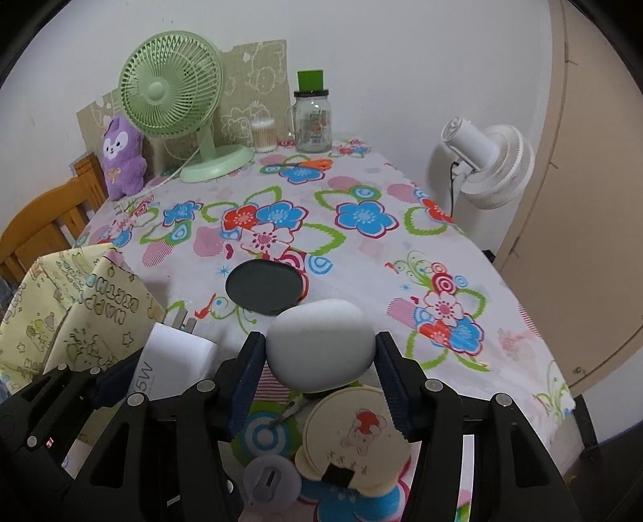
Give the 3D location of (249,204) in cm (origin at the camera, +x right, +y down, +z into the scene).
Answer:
(-10.3, -10.5, 34.6)

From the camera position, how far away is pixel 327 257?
25.9cm

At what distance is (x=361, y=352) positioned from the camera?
107 millimetres

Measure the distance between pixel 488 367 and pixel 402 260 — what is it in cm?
14.1

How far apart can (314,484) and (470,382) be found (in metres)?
0.137

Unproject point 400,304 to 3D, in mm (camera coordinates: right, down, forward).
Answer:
(72, 27, 213)

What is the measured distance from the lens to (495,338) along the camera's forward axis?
0.181 metres

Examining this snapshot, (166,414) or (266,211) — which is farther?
(266,211)

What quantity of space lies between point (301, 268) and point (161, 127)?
368 millimetres

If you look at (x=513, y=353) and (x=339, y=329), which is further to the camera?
(x=513, y=353)

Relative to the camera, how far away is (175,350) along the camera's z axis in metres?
0.109

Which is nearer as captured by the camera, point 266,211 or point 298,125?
point 266,211

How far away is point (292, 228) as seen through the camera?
29.8cm

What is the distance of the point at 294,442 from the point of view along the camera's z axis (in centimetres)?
14.1

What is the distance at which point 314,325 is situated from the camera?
0.375 feet

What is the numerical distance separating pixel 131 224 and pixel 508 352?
22.12 inches

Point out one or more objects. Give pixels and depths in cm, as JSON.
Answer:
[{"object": "white fan", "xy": [488, 164], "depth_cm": 51.0}, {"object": "pale grey egg-shaped case", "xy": [320, 349], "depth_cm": 10.9}]

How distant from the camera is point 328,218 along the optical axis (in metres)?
0.309
